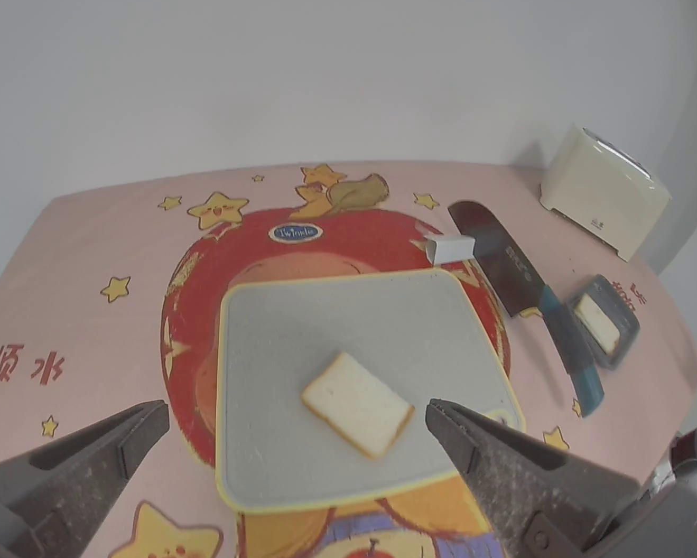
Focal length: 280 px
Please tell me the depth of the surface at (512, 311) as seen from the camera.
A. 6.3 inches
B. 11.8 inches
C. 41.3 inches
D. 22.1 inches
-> B
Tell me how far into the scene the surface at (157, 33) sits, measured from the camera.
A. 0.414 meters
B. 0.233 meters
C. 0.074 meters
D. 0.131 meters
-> B
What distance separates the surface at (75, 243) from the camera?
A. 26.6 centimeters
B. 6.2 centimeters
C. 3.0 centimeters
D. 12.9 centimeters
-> A
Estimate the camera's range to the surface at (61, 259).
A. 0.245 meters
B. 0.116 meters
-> A
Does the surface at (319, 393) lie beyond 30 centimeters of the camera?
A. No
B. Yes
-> A
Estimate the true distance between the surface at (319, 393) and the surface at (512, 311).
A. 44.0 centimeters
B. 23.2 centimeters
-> B
